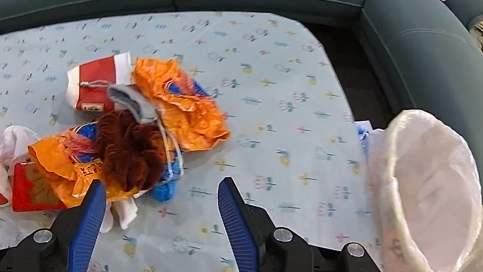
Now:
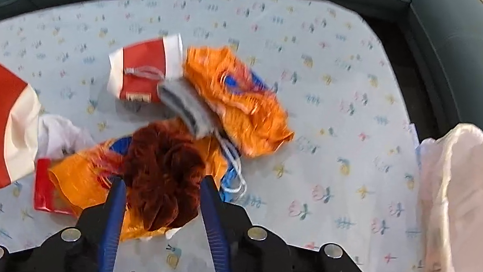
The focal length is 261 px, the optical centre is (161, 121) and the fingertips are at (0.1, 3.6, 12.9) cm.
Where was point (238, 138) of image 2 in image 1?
[176, 134]
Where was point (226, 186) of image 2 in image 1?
[169, 178]
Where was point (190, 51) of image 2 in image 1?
[138, 60]
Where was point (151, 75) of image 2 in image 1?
[103, 85]
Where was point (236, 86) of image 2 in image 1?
[178, 92]
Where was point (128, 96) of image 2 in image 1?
[84, 106]
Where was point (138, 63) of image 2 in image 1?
[92, 77]
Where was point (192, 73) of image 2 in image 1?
[138, 79]
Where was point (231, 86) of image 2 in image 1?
[174, 92]
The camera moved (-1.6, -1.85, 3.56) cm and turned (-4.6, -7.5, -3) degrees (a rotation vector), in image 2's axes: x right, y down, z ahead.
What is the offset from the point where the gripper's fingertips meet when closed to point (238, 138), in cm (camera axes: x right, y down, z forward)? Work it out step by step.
Same point in image 1: (176, 134)
Lens distortion: too large to triangulate
Depth by eye ≈ 21.3 cm
Right of the camera ≈ 6.5 cm
Down from the camera ≈ 1.4 cm
From the fingertips = (right, down, depth) - fingertips = (6.5, 1.4, 21.3) - (0.1, 3.6, 12.9) = (6.4, -2.2, 8.4) cm
Between the fingers? no
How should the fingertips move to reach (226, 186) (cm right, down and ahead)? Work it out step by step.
Same point in image 1: (169, 178)
Lens distortion: small
Corrected for the turn = (169, 178) rotated by (4.6, 7.5, 3) degrees = (201, 158)
Parallax in y = 158 - 186 = -28 px
Pixels from centre = 158 - 121 = 37 px
Depth = (focal length · move down - pixels from centre · move ahead) / parallax = (261 · (-1.85) - 37 · 3.56) / (-28) = (-482.85 - 131.72) / (-28) = -614.57 / (-28) = 21.9 cm
Right of the camera ≈ 5.6 cm
Down from the camera ≈ 5.7 cm
From the fingertips = (right, down, depth) - fingertips = (5.6, 5.7, 21.9) - (0.1, 3.6, 12.9) = (5.5, 2.1, 9.0) cm
Between the fingers? no
